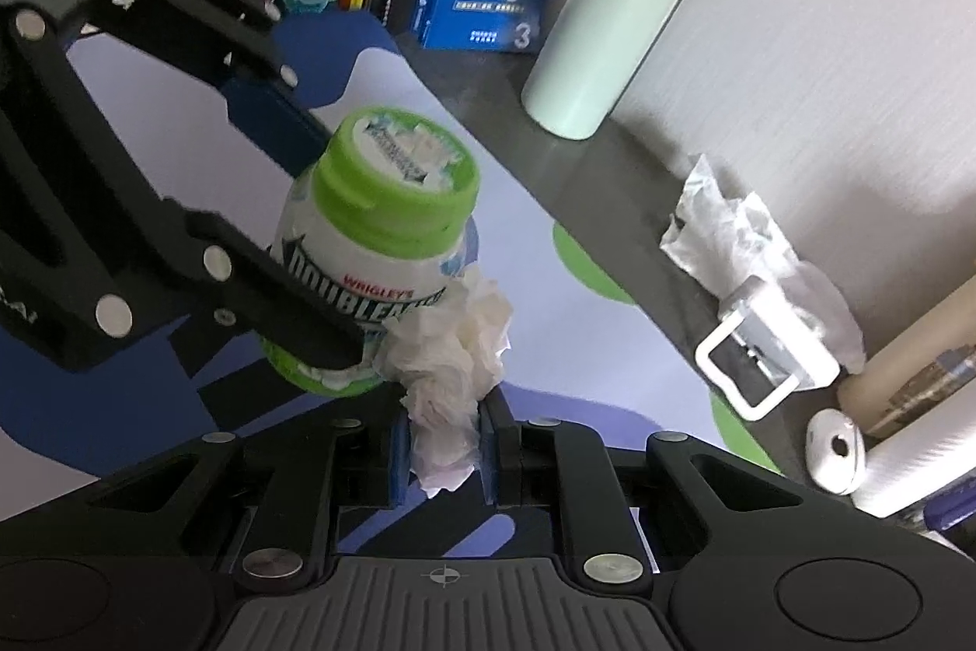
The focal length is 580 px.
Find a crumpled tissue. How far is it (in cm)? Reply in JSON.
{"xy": [457, 351], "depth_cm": 13.2}
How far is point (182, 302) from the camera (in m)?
0.094
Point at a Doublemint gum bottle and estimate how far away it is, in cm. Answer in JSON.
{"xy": [379, 241], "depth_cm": 12.9}
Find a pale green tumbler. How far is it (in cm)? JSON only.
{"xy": [608, 15], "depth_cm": 32.2}
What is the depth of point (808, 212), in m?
0.347
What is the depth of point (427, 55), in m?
0.402
